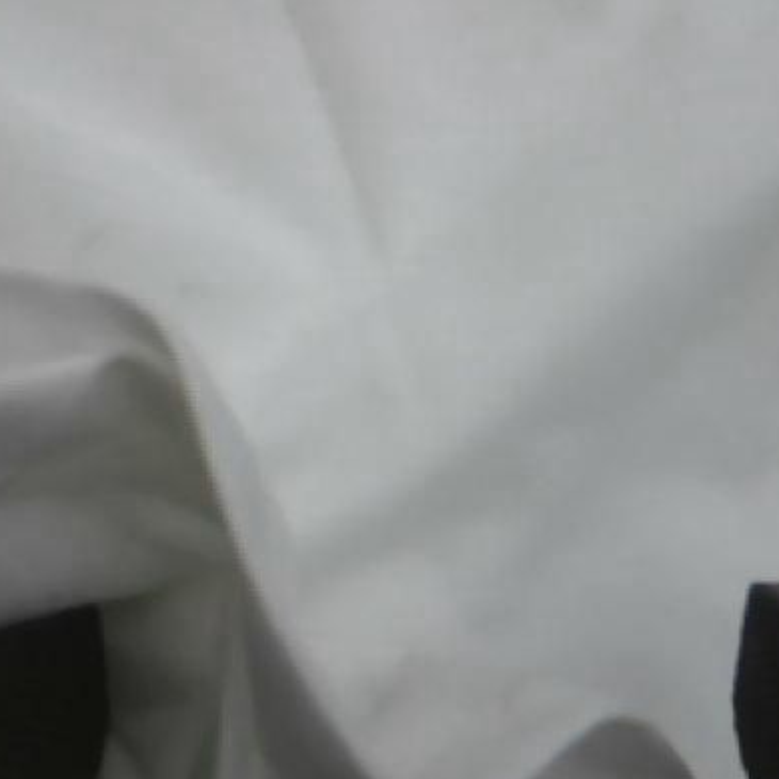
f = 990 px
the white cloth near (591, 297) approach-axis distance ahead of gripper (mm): 37
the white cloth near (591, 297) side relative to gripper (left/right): right
